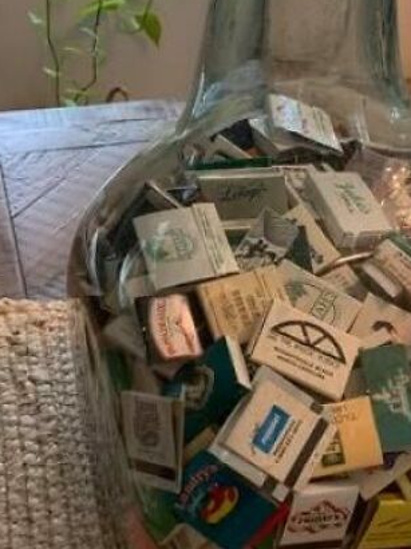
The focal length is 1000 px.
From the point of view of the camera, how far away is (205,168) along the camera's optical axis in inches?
22.5

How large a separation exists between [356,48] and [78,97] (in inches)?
62.4

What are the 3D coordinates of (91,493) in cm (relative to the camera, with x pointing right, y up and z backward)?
(-7, -13, -60)

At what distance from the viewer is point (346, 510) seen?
0.46 m

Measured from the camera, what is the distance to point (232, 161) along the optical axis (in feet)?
1.90

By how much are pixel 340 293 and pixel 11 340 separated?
0.31 metres

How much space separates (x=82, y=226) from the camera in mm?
611

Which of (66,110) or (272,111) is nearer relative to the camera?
(272,111)

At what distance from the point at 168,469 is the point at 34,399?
220mm

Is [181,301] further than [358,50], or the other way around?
[358,50]

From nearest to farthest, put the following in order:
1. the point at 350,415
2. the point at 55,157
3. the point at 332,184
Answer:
the point at 350,415
the point at 332,184
the point at 55,157

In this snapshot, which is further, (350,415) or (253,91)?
(253,91)

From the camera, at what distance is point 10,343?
716mm

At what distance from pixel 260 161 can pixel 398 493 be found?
21cm

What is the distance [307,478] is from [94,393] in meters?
0.17

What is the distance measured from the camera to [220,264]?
49 cm

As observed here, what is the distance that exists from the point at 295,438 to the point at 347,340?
2.2 inches

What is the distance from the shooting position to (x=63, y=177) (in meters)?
0.92

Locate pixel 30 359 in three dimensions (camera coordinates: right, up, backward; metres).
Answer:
(-0.12, -0.06, -0.70)

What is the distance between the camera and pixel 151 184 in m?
0.57

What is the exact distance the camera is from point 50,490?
1.99 ft

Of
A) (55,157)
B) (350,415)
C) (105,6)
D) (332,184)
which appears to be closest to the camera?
(350,415)

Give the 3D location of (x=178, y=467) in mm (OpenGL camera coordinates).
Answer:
(-12, -90, -471)
